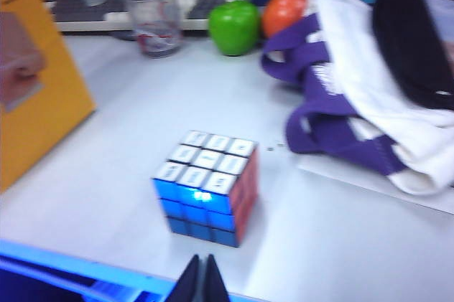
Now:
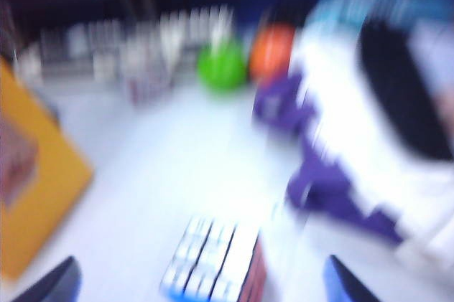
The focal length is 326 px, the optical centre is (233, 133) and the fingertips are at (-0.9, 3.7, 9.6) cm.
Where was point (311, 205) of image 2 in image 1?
[310, 137]
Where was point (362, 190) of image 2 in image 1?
[364, 113]
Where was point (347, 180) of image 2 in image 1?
[350, 108]
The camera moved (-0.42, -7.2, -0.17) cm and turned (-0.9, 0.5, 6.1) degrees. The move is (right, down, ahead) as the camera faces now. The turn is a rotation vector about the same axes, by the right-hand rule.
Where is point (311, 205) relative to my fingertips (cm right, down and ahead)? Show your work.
Match in image 1: (310, 137)
Lens distortion: small
Without the rotation = (310, 137) rotated by (0.9, -0.5, -6.1) degrees = (307, 124)
Disparity in y = 124 - 205 = -81 px
Pixels from centre = 124 - 133 = -9 px
Depth = (focal length * move down - pixels from centre * move ahead) / disparity = (326 * (-7.2) - (-9) * (-0.17)) / (-81) = (-2347.2 - 1.53) / (-81) = -2348.73 / (-81) = 29.0 cm
Right of the camera = (x - centre x) * depth / focal length = (311 - 233) * 29.0 / 326 = 6.9 cm
Down from the camera = (y - centre y) * depth / focal length = (205 - 133) * 29.0 / 326 = 6.4 cm
From the fingertips = (right, down, depth) - fingertips = (6.9, 6.4, 29.0) - (-0.9, 3.7, 9.6) = (7.8, 2.7, 19.4) cm
Between the fingers? no
